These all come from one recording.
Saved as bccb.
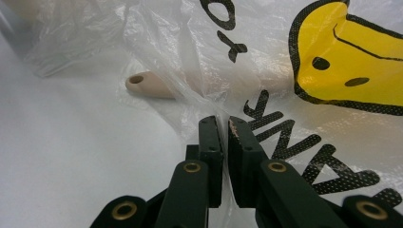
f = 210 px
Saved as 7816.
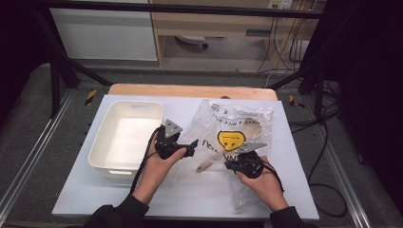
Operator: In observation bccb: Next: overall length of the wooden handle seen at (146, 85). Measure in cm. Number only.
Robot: 3.3
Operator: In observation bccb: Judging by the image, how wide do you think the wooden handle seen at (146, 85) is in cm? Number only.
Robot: 2.0
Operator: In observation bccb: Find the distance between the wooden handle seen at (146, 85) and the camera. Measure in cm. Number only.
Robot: 16.3
